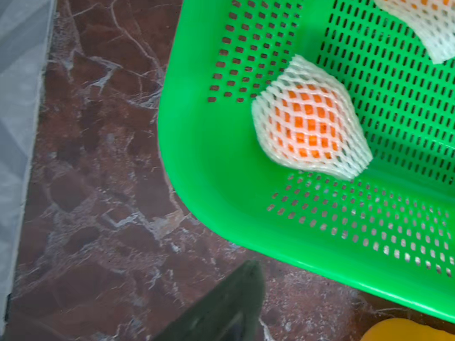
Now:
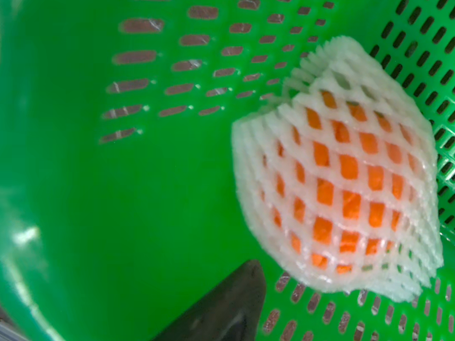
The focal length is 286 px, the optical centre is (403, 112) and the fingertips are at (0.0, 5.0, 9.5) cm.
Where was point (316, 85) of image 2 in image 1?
[279, 78]
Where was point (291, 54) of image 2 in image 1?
[275, 65]
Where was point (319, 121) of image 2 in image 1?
[282, 91]
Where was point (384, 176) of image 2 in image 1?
[313, 108]
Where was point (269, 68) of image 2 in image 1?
[266, 74]
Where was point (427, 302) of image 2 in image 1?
[377, 199]
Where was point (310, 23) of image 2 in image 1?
[281, 52]
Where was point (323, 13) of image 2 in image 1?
[287, 46]
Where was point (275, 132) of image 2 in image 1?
[267, 99]
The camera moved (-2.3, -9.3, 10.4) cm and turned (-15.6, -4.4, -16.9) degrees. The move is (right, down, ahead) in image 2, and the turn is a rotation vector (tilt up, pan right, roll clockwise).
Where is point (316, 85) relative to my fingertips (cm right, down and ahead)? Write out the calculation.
Same point in image 1: (279, 78)
Lens distortion: small
Corrected for the turn = (279, 78) rotated by (15.6, 4.4, 16.9) degrees = (322, -37)
Disparity in y = -37 - 85 = -122 px
Pixels from centre = -37 - 112 = -149 px
Depth = (focal length · move down - pixels from centre · move ahead) / disparity = (286 · (-9.3) - (-149) · 10.4) / (-122) = (-2659.8 - (-1549.6)) / (-122) = -1110.2 / (-122) = 9.1 cm
Right of the camera = (x - centre x) · depth / focal length = (316 - 403) · 9.1 / 286 = -2.8 cm
Down from the camera = (y - centre y) · depth / focal length = (85 - 112) · 9.1 / 286 = -0.9 cm
From the fingertips = (right, down, depth) - fingertips = (-2.8, -0.9, 9.1) - (0.0, 5.0, 9.5) = (-2.8, -5.9, -0.4) cm
Between the fingers? no
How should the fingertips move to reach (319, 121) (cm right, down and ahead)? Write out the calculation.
Same point in image 1: (282, 91)
Lens distortion: small
Corrected for the turn = (282, 91) rotated by (15.6, 4.4, 16.9) degrees = (322, -22)
Disparity in y = -22 - 121 = -143 px
Pixels from centre = -22 - 112 = -134 px
Depth = (focal length · move down - pixels from centre · move ahead) / disparity = (286 · (-9.3) - (-134) · 10.4) / (-143) = (-2659.8 - (-1393.6)) / (-143) = -1266.2 / (-143) = 8.9 cm
Right of the camera = (x - centre x) · depth / focal length = (319 - 403) · 8.9 / 286 = -2.6 cm
Down from the camera = (y - centre y) · depth / focal length = (121 - 112) · 8.9 / 286 = 0.3 cm
From the fingertips = (right, down, depth) - fingertips = (-2.6, 0.3, 8.9) - (0.0, 5.0, 9.5) = (-2.6, -4.7, -0.6) cm
Between the fingers? no
